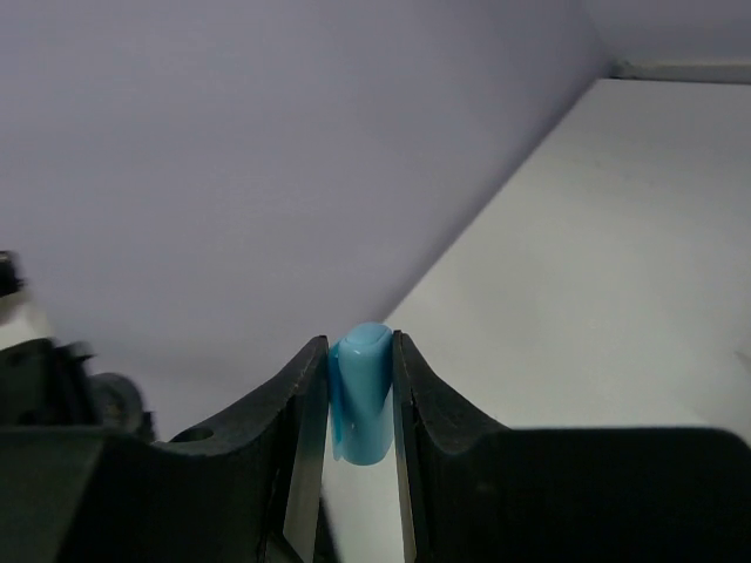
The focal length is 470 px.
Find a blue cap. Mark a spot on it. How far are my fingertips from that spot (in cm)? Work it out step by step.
Where the fingertips would meet: at (361, 345), depth ≈ 14.9 cm
Blue cap: at (362, 405), depth ≈ 13.6 cm
Ahead = object depth - fingertip depth = 13.6 - 14.9 = -1.3 cm
Right of the fingertips ≈ 0.1 cm
Down from the fingertips ≈ 1.6 cm
Distance = √(ahead² + right² + down²) = √((-1.3)² + 0.1² + 1.6²) = 2.1 cm
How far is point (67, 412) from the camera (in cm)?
23.8
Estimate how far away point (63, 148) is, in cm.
53.7
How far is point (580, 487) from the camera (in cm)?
3.1
